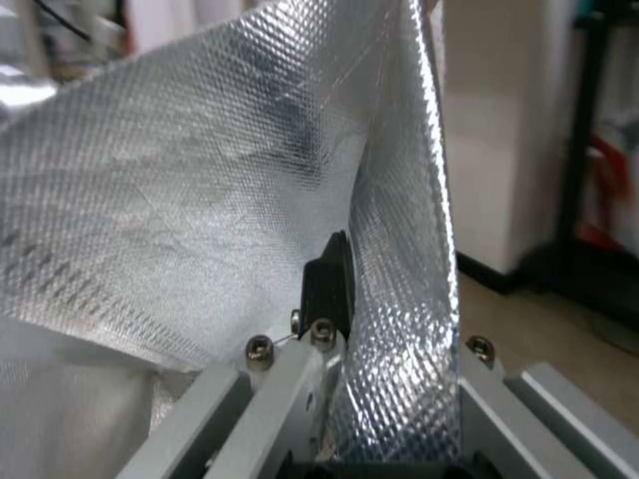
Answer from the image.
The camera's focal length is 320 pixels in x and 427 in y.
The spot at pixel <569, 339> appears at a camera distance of 31 in.
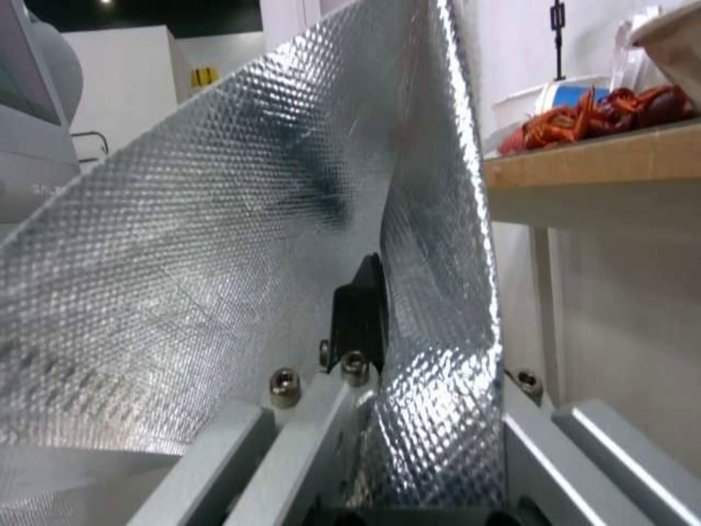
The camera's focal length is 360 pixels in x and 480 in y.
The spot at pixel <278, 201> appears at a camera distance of 5 in.
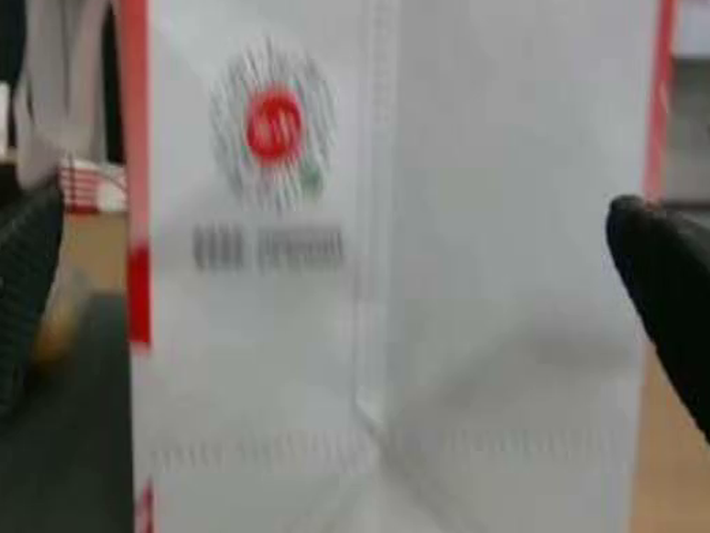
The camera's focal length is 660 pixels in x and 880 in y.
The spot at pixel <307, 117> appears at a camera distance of 9 in.
